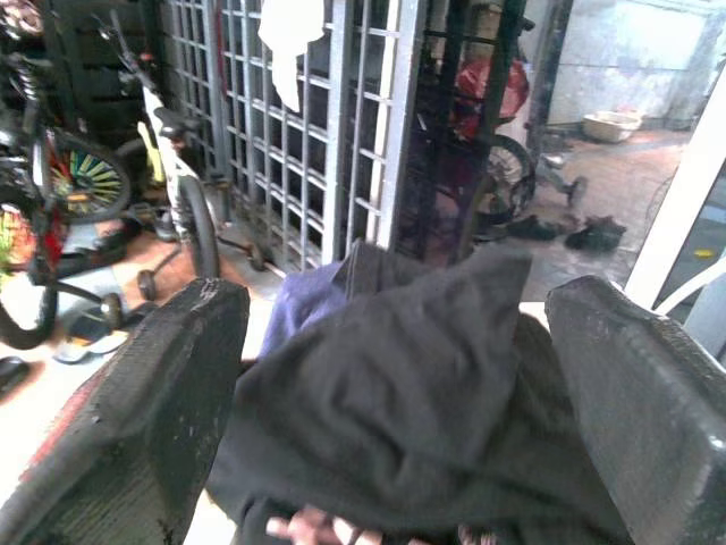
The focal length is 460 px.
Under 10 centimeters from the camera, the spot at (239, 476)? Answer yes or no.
No.
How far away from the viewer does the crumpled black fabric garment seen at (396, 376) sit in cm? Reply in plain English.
Around 24.4 centimeters.
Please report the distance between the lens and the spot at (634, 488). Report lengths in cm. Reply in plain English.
It's 7.3 centimeters away.
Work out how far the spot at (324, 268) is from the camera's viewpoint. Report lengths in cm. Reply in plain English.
It's 32.5 centimeters away.
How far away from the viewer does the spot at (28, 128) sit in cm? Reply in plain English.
That's 121.6 centimeters.
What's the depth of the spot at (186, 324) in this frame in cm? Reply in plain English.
Depth: 7.3 centimeters.
